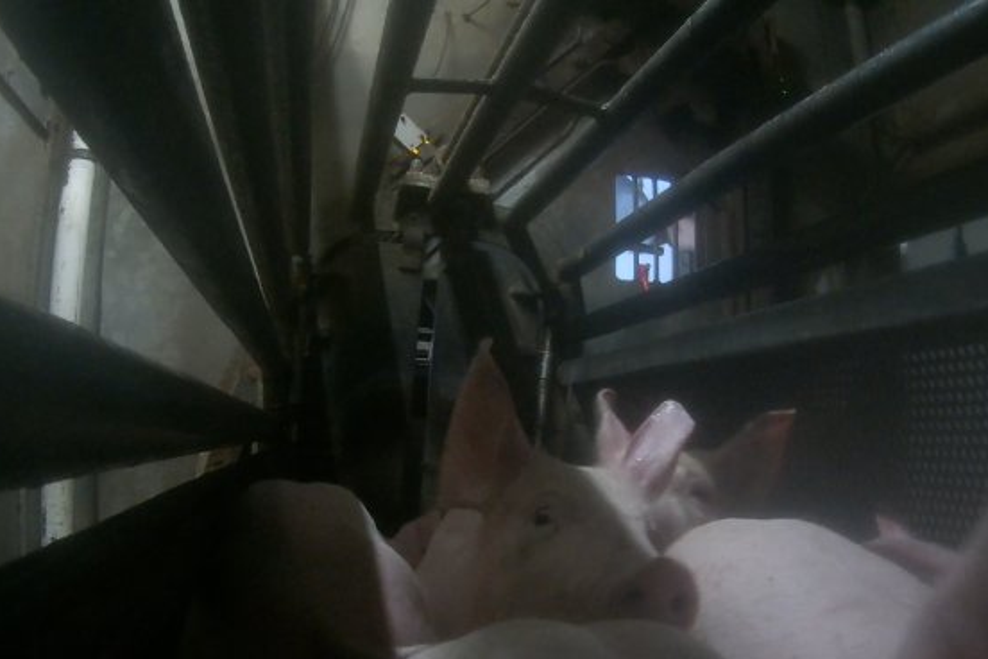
### Tell me the distance from the camera to the white painted pipe @ (70, 303). Report lengths in cm. Tell me briefly.
167.0 centimetres or so.

### How far are the white painted pipe @ (70, 303) and the spot at (272, 573) from each other, in cm? Tell me briefly.
Close to 112.5 centimetres.

### I'd like the distance from the camera to the spot at (272, 573). Report lengths in cm. Tell me briefly.
76.9 centimetres, roughly.

### closer one? the spot at (647, 477) / the spot at (292, 577)
Tell me briefly.
That would be the spot at (292, 577).

### Estimate how far from the lens the spot at (659, 582) is. Report lengths in cm. Tell me briefly.
Estimated at 82.6 centimetres.

### Find the distance between the spot at (659, 582) and the spot at (647, 477). Report lengths in cm. Tell me briefly.
They're about 29.7 centimetres apart.

